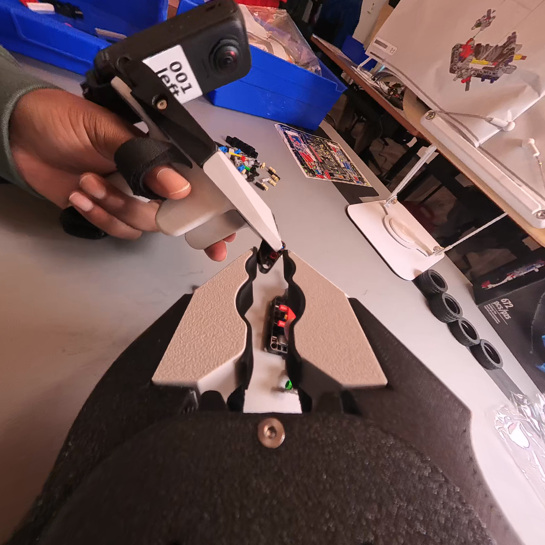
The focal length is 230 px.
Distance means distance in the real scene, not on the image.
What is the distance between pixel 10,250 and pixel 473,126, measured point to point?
Around 505mm.

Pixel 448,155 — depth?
Around 337mm.

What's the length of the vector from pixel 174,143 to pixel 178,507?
Around 153mm.

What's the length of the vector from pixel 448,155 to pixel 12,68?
Around 465mm.

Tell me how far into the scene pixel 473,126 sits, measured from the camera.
Around 300mm.

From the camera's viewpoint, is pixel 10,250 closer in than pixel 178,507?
No.

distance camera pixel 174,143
Around 132mm.

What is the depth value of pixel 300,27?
Around 2909mm.

